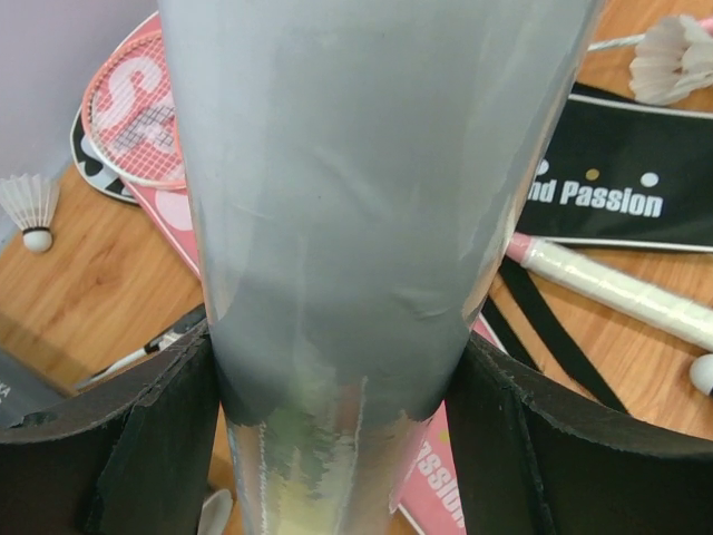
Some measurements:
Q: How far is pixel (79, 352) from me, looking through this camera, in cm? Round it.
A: 46 centimeters
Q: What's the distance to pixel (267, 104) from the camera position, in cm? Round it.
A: 6 centimeters
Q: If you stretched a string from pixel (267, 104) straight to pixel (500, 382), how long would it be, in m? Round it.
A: 0.07 meters
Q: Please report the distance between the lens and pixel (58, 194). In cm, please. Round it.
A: 54 centimeters
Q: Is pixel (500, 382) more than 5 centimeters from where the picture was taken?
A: Yes
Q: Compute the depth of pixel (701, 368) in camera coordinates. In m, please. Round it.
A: 0.31 meters
